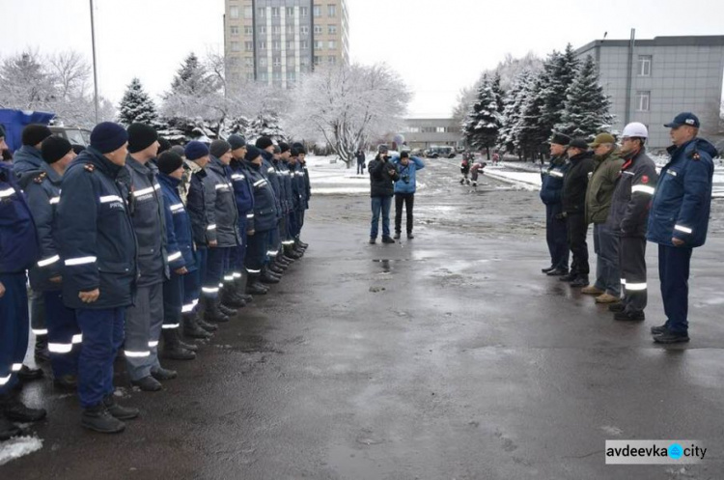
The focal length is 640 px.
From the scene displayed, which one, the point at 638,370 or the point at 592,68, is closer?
the point at 638,370

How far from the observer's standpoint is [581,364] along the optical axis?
5617 mm

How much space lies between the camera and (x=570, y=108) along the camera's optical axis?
1777 inches

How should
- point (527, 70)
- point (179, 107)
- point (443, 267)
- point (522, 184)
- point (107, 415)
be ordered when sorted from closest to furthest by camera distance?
point (107, 415) < point (443, 267) < point (522, 184) < point (179, 107) < point (527, 70)

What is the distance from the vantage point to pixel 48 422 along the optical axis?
4426 millimetres

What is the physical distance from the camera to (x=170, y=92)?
191 ft

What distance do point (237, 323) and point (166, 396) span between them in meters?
2.16

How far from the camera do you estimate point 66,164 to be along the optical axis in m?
5.29

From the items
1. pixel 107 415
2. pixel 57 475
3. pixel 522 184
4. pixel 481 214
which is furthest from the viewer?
pixel 522 184

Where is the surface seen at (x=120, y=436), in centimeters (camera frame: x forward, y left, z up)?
(422, 161, -130)

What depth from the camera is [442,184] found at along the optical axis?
3484 cm

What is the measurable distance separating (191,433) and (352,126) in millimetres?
52936

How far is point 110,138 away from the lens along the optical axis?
438 centimetres

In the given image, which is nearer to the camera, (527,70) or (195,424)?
(195,424)

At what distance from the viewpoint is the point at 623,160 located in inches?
310

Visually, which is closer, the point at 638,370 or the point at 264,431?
the point at 264,431

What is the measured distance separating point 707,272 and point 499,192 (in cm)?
1891

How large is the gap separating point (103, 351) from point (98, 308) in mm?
299

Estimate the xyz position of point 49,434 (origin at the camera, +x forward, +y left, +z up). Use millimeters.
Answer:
(4230, 2080, -1293)

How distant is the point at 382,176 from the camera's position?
490 inches

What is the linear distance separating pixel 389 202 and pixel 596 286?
5290mm

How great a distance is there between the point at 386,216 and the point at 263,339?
22.1 ft

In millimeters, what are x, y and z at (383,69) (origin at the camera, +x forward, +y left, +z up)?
(57125, -1954, 15371)
